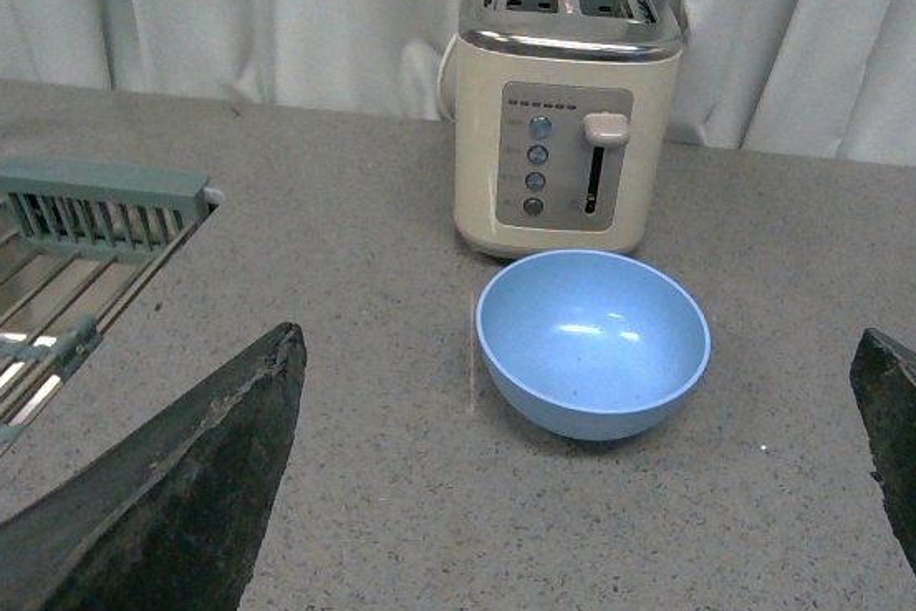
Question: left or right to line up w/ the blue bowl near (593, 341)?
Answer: Right.

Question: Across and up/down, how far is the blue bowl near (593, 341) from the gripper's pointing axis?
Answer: The gripper should go 1.8 inches to the right and 8.6 inches down.

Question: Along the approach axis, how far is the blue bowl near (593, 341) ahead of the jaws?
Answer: That'd be 10.3 inches.

